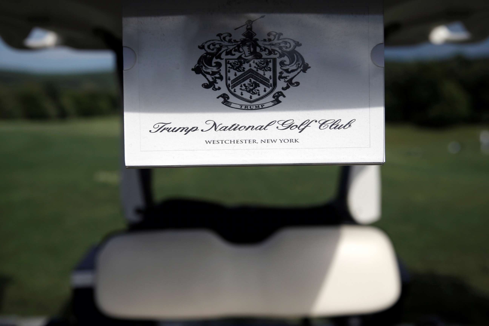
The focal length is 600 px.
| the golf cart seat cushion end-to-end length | 1.0 m |
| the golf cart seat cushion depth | 2.0 m |
